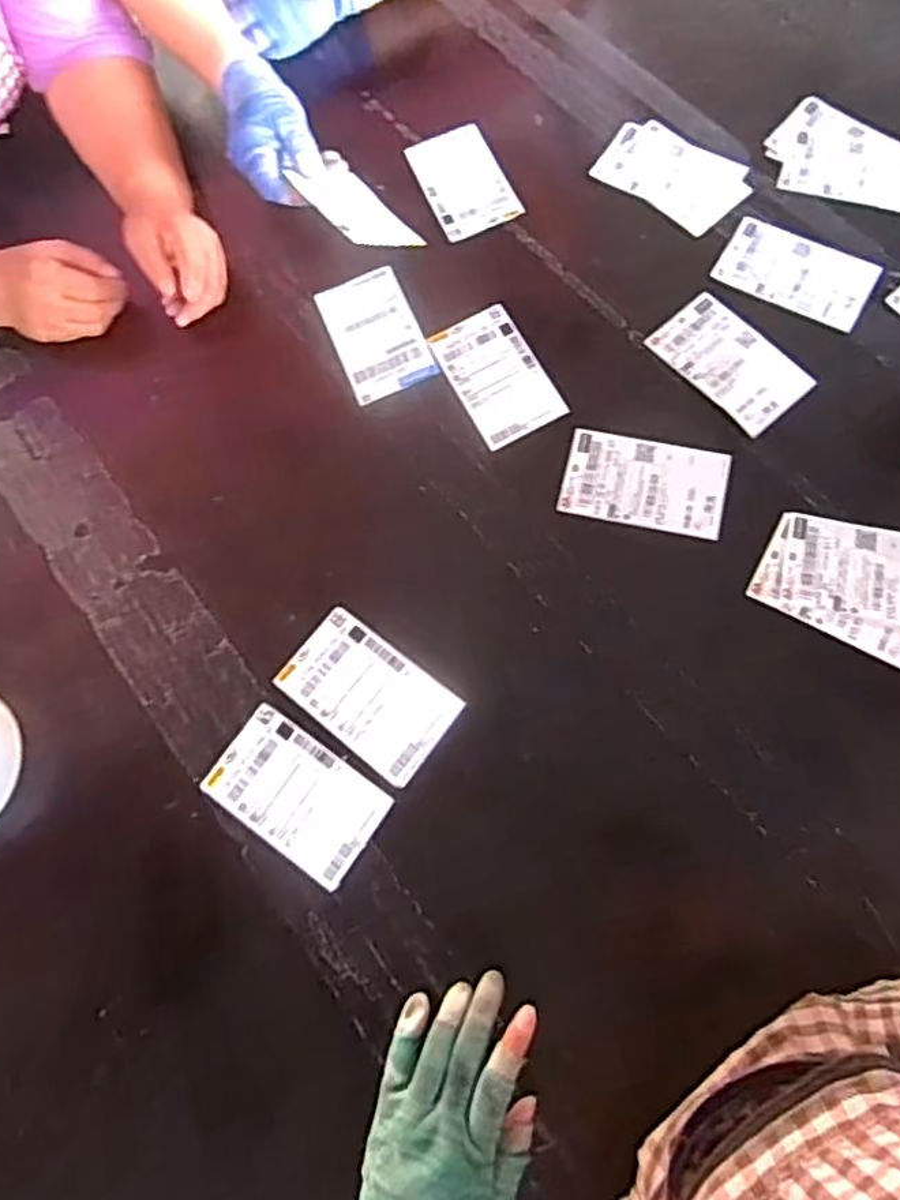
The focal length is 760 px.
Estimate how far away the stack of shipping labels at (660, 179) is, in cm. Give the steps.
Opposite edges: (614, 135), (737, 206)
Real size ~ 15.1 cm
Size in the image = sqrt((737 - 614)**2 + (206 - 135)**2) = 142 px
Distance = focal length * real size / size in the image = 760 * 15.1 / 142 = 80.8 cm
